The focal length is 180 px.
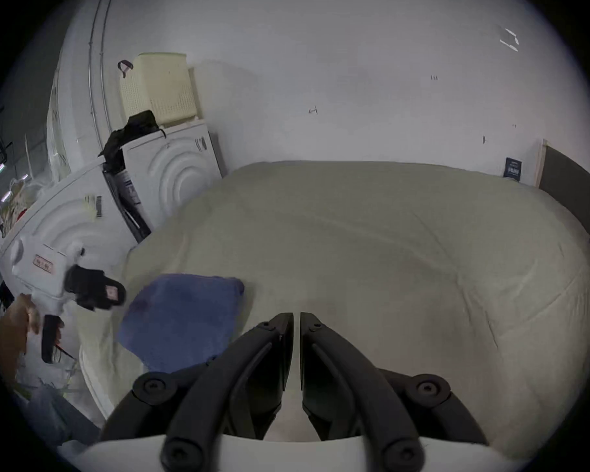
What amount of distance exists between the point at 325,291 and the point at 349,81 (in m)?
0.942

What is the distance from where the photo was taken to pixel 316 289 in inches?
10.07

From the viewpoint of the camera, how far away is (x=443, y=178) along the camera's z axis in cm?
53.3

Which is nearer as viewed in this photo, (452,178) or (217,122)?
(452,178)

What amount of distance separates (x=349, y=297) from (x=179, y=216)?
0.613 meters

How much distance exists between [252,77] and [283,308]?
1.113m

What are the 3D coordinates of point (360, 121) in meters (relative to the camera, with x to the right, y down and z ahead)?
(0.325, -0.567, 0.768)

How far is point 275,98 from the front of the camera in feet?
2.632

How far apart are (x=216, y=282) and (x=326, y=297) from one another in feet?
0.536

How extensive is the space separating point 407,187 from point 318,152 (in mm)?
575

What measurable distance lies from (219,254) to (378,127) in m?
0.903

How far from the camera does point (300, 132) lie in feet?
2.919

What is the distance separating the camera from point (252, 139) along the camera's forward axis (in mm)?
985

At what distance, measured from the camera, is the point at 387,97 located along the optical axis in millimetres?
649

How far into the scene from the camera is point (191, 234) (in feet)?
1.470

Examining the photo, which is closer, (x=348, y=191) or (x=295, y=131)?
(x=348, y=191)

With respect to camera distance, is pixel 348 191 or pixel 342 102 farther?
pixel 342 102

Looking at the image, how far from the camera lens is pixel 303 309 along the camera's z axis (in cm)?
23.3

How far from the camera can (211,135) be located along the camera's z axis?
1.017m

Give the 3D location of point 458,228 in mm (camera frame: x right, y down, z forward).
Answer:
(358, -15, 301)

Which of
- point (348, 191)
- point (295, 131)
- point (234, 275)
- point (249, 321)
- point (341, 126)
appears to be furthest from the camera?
point (295, 131)

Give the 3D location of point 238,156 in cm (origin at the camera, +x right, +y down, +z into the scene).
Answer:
(-35.9, -50.5, 107.3)

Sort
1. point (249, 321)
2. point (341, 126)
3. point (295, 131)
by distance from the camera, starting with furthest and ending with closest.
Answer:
point (295, 131) > point (341, 126) > point (249, 321)
